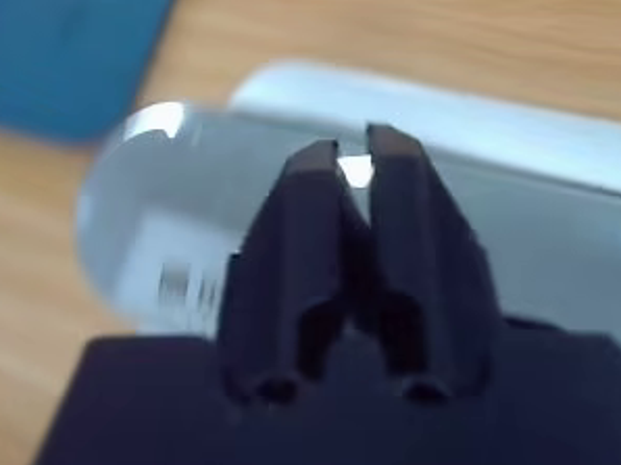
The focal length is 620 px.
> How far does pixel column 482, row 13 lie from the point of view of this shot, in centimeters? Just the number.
34.8
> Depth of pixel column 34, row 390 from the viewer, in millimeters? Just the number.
384
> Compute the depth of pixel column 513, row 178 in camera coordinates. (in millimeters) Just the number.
109
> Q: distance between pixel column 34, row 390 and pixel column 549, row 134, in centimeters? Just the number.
35.8
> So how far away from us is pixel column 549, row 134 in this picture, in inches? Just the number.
4.6
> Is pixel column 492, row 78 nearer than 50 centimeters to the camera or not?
Yes
